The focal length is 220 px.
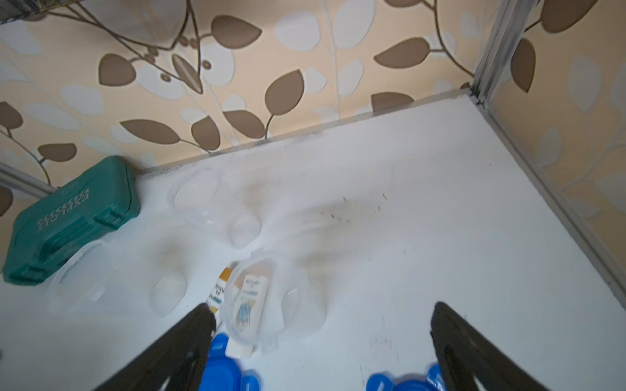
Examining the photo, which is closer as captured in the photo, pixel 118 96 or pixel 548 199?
pixel 548 199

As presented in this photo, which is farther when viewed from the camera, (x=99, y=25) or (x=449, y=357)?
(x=99, y=25)

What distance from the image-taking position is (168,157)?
0.569 metres

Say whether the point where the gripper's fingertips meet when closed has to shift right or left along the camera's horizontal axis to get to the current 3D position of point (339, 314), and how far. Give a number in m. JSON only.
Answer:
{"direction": "right", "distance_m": 0.030}

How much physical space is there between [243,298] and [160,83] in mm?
436

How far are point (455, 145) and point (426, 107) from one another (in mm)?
120

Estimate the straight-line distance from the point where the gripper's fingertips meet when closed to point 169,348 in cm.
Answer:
5.5

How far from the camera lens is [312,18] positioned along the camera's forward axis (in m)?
0.387

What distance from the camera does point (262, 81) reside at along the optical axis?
456 mm

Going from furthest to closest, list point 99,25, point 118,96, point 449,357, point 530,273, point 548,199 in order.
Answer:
1. point 118,96
2. point 99,25
3. point 548,199
4. point 530,273
5. point 449,357

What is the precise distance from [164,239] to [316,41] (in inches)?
19.00

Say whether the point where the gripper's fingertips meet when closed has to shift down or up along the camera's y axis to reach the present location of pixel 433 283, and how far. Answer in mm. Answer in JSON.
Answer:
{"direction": "down", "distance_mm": 71}

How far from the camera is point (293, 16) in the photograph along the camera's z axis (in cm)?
38.1

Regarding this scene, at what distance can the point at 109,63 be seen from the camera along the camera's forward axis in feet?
1.317

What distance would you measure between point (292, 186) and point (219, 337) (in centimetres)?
26.7

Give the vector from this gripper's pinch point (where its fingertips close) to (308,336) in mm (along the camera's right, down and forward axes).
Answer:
(-14, 140, 213)

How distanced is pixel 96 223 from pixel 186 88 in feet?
1.083

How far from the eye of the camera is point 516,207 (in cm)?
34.0

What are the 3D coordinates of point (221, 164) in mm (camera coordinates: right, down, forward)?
(-240, -63, 545)

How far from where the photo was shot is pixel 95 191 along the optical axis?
0.503m

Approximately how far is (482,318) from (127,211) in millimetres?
671

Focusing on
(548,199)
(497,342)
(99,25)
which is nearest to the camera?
(497,342)

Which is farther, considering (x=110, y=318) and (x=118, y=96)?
(x=118, y=96)

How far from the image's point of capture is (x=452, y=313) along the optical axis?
8.8 cm

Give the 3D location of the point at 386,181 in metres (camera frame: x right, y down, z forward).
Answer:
(0.128, -0.016, 0.413)

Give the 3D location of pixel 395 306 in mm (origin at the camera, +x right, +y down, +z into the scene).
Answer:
(107, 150, 304)

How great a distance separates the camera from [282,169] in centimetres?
49.1
